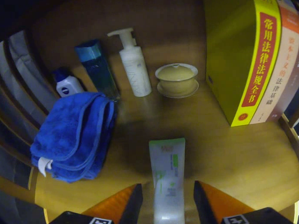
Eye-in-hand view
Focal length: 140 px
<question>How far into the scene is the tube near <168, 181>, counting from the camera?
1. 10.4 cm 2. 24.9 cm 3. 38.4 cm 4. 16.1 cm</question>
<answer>4.</answer>
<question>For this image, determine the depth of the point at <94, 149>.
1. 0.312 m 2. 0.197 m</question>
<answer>2.</answer>
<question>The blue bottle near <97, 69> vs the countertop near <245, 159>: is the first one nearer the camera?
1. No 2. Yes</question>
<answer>1.</answer>
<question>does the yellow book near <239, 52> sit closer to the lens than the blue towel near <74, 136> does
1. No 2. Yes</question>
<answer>2.</answer>
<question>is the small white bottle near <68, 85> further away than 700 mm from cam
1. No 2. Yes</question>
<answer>1.</answer>
